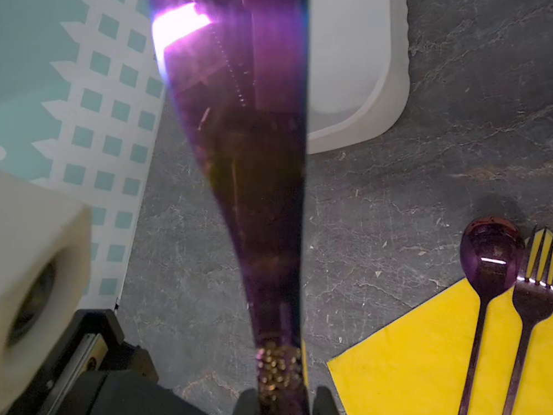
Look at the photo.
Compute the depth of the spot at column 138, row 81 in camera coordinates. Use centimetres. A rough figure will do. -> ~68 cm
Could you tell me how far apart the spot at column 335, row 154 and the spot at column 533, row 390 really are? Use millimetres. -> ~235 mm
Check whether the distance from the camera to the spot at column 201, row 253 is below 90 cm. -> Yes
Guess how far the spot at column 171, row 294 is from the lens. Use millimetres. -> ~534 mm
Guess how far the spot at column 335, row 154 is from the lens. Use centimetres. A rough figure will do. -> ~37 cm
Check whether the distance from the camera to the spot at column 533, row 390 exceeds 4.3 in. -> Yes
